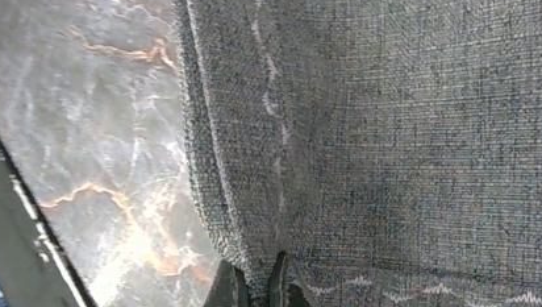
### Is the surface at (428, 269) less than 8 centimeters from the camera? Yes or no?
no

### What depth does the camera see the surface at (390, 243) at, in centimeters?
16.5 centimeters

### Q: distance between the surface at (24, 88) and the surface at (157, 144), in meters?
0.102 meters

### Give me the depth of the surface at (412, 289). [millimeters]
160 millimeters

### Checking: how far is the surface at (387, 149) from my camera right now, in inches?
6.5 inches

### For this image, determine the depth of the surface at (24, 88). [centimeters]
28.7 centimeters

